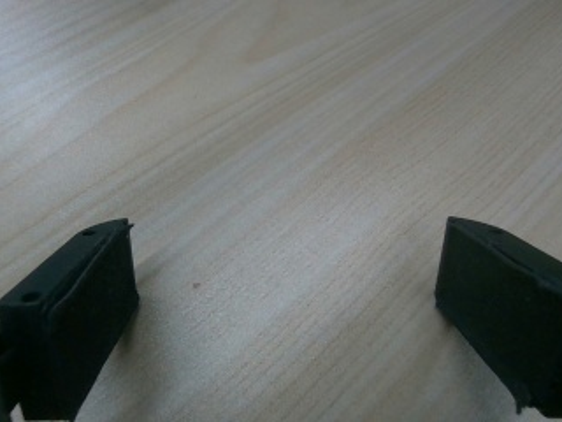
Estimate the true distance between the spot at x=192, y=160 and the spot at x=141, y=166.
Straight line: 0.7 inches.
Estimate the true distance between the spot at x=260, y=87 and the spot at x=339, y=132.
Straight line: 1.4 inches.
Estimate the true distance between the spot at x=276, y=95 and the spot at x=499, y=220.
Straight line: 3.3 inches.
